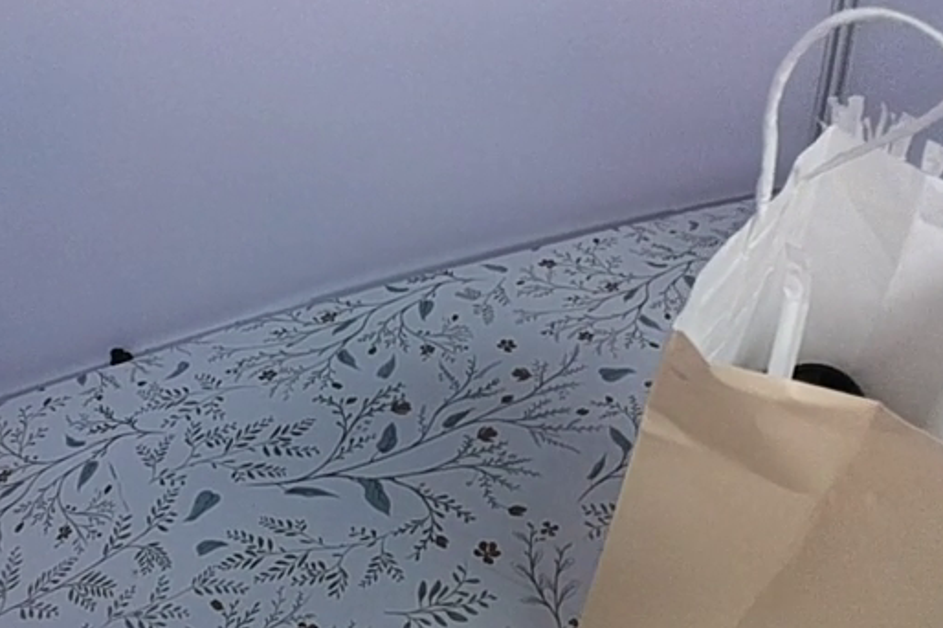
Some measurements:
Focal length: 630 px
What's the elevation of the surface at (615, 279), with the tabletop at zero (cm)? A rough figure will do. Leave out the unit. 0
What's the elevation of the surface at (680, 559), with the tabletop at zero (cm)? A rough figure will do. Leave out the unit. 19
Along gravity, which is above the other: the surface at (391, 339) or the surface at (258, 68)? surface at (258, 68)
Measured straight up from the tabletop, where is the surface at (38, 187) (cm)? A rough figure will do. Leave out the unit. 19
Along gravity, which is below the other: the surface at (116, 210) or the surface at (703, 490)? surface at (116, 210)
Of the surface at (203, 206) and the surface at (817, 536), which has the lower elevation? surface at (203, 206)
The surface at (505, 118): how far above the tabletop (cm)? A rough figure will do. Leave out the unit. 14
